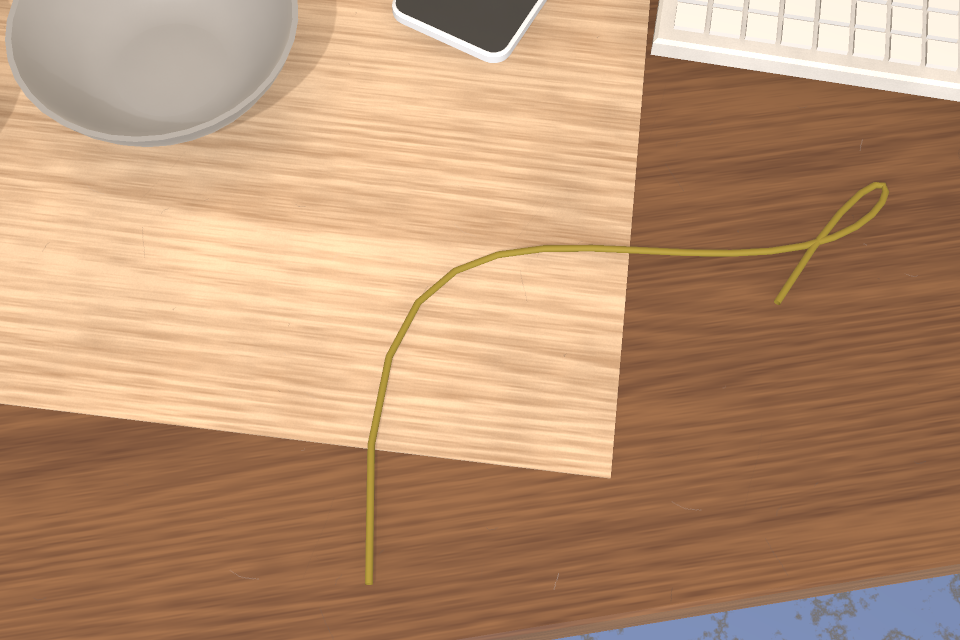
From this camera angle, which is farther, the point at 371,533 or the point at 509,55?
the point at 509,55

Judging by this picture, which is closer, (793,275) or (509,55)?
(793,275)

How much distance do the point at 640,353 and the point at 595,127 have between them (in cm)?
13.0

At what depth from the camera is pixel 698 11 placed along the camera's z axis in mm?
634

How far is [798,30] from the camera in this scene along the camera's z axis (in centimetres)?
62.9

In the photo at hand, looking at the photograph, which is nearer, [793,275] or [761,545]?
[761,545]

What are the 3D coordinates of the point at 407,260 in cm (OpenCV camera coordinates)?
(-3.6, -2.9, 58.7)

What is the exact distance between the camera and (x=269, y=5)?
623mm

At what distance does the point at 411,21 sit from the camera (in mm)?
641

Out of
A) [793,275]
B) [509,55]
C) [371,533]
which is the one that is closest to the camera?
[371,533]

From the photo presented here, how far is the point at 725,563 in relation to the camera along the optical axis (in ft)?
1.720

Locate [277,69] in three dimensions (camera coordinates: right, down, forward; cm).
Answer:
(-9.9, -12.3, 58.1)

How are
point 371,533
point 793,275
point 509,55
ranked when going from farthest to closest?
point 509,55 > point 793,275 > point 371,533

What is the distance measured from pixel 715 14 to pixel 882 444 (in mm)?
244

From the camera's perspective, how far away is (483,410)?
21.78 inches

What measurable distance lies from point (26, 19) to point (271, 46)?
0.123 metres

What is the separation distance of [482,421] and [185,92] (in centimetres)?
24.0

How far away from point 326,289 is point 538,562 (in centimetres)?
16.8

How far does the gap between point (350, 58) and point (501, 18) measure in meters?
0.084

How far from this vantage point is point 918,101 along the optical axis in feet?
2.069

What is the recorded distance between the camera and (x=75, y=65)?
0.621 metres

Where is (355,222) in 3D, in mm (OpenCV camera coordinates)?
(-63, -49, 596)

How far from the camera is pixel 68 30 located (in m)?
0.623
